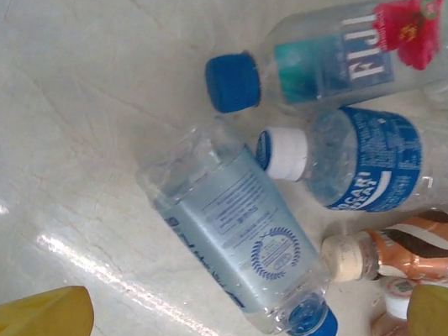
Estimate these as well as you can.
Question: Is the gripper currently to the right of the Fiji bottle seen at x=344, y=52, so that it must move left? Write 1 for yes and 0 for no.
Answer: 0

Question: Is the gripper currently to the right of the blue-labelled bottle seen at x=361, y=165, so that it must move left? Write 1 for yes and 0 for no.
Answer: 0

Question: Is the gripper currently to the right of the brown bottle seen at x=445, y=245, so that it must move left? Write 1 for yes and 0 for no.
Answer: 0

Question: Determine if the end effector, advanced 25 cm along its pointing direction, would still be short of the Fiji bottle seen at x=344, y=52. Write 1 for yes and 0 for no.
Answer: 0

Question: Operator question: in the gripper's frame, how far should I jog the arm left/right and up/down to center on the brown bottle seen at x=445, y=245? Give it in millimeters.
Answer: Move the gripper 136 mm to the right and 67 mm down.

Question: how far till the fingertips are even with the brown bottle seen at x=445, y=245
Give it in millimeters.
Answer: Approximately 114 mm.

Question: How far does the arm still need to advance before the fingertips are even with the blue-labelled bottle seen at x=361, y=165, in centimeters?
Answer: About 9 cm along the axis.

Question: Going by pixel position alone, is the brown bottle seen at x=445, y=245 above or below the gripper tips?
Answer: The brown bottle seen at x=445, y=245 appears above the gripper tips in the picture.

